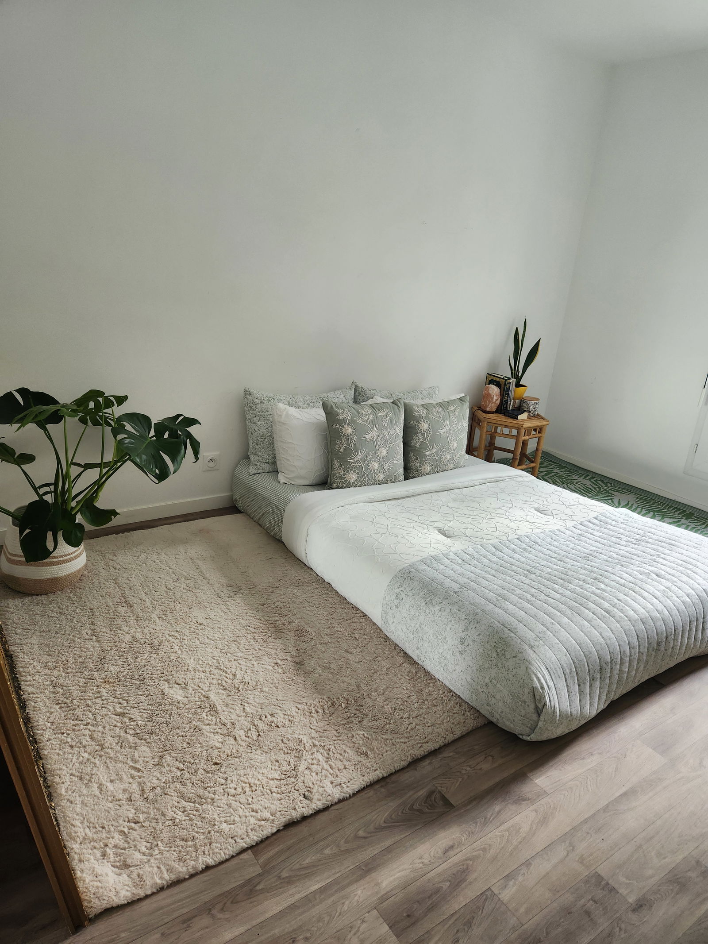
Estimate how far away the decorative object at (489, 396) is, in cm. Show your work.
Opposite edges: (490, 384), (490, 412)
Real size: about 17.3 cm
Size in pixels = 412 - 384 = 28 px
Focal length: about 630 px
Depth = focal length * real size / size in pixels = 630 * 17.3 / 28 = 389.2 cm
